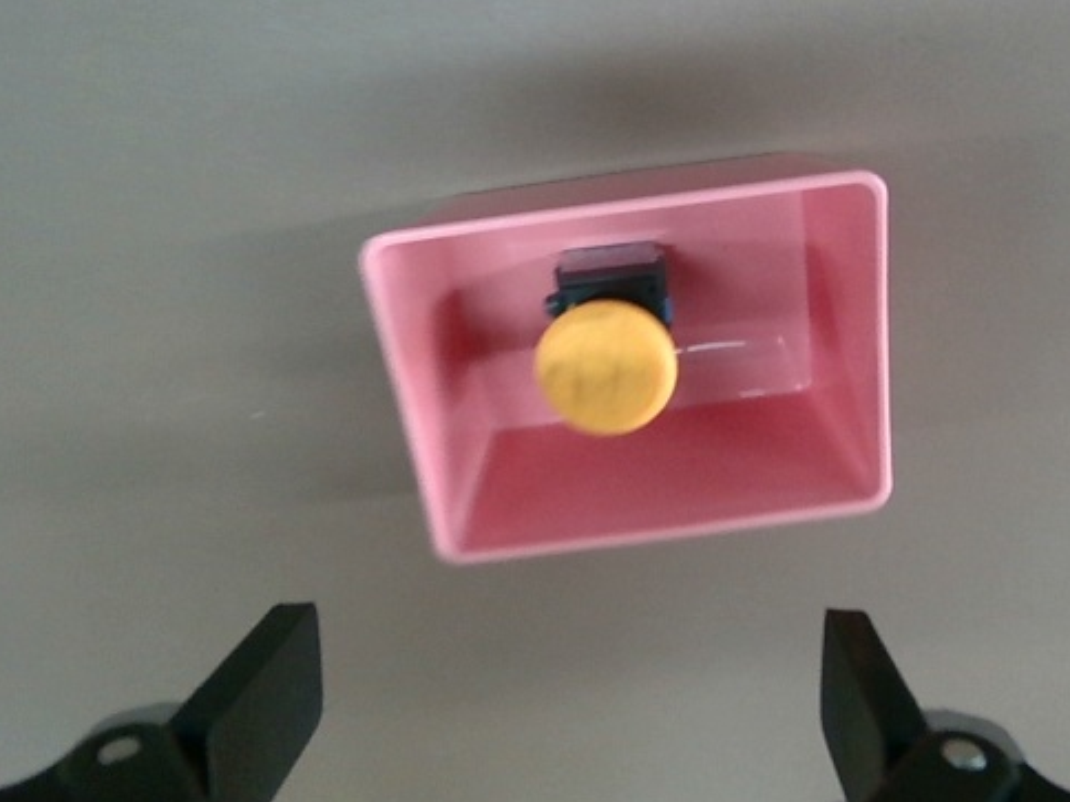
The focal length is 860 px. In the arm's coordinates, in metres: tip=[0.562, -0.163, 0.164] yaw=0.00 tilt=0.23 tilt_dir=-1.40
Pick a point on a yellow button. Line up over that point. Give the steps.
Yellow button: at (609, 365)
Where the gripper would land: (582, 432)
Offset right in the picture ~ 0.008 m
Offset up in the picture ~ 0.021 m
Picture right, in the arm's axes = (cos(yaw), sin(yaw)) = (cos(0.00), sin(0.00)) = (1.000, 0.000)
Picture up, in the arm's axes = (-sin(yaw), cos(yaw)) = (0.000, 1.000)
Move = offset right * picture right + offset up * picture up = 0.008 * (1.000, 0.000) + 0.021 * (0.000, 1.000) = (0.008, 0.021) m
Target = tip + move = (0.562, -0.163) + (0.008, 0.021) = (0.570, -0.142) m
Length of the move = sqrt(0.008**2 + 0.021**2) = 0.022 m
Lined up before the move (within 0.02 m)? 0.022 >= 0.02, so no
